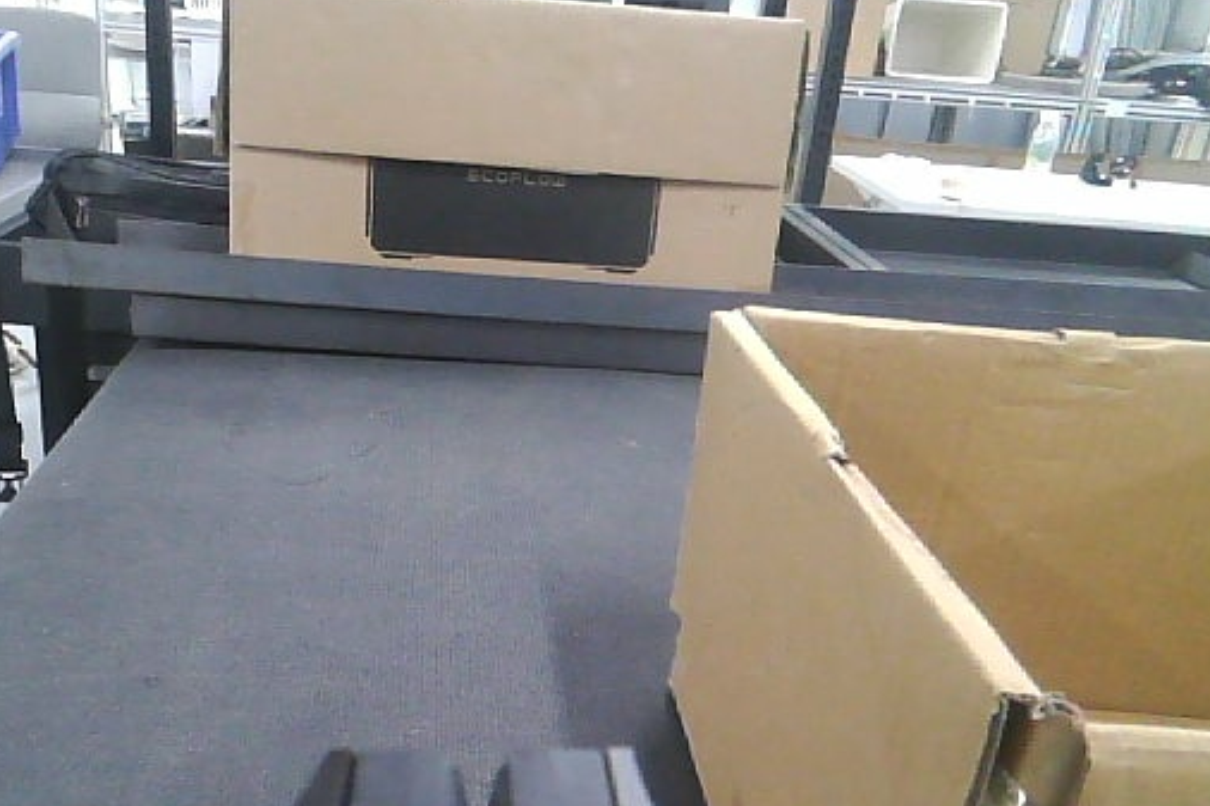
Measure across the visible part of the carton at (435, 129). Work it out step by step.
True span ≈ 46.6 cm
Edges: (227, 112), (787, 159)
Span in pixels = √((787 − 227)² + (159 − 112)²) = 562 px
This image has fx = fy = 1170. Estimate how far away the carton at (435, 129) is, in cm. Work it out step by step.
Depth = focal length × true span ÷ span in pixels = 1170 × 46.6 ÷ 562 = 97.0 cm
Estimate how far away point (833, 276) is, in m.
1.044
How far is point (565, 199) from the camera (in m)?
0.993
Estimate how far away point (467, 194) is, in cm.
98.6
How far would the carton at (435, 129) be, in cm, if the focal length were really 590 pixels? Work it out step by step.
Depth = focal length × true span ÷ span in pixels = 590 × 46.6 ÷ 562 = 48.9 cm
